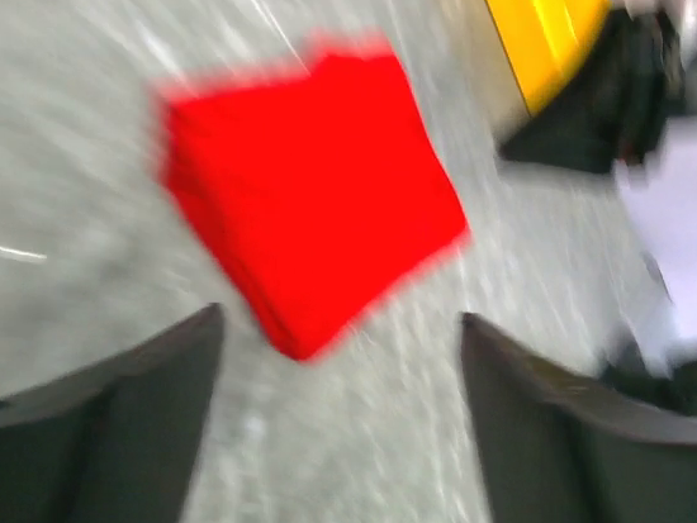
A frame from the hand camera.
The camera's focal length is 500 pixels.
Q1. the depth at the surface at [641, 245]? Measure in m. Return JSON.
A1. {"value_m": 0.846}

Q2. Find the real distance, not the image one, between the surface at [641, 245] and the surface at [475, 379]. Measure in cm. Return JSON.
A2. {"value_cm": 86.3}

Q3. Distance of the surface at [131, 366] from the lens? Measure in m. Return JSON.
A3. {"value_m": 0.097}

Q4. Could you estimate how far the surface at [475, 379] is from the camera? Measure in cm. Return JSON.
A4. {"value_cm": 13.0}

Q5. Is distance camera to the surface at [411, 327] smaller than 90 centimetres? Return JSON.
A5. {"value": true}

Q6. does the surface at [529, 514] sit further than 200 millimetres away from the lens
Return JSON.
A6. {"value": false}

